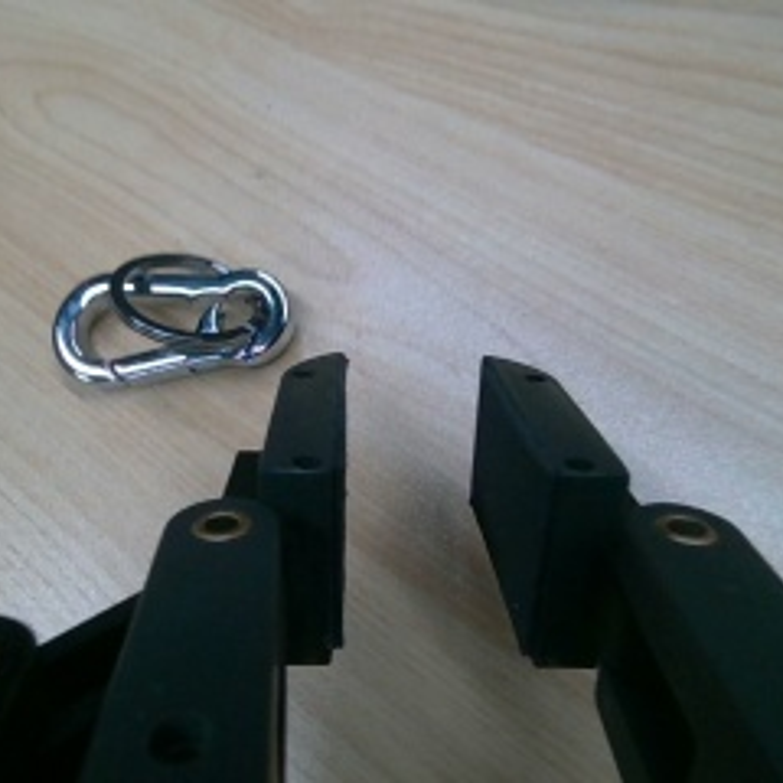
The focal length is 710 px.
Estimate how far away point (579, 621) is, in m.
0.08
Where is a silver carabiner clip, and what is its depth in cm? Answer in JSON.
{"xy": [190, 278], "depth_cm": 14.1}
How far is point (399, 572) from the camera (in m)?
0.12
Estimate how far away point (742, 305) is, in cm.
12.8
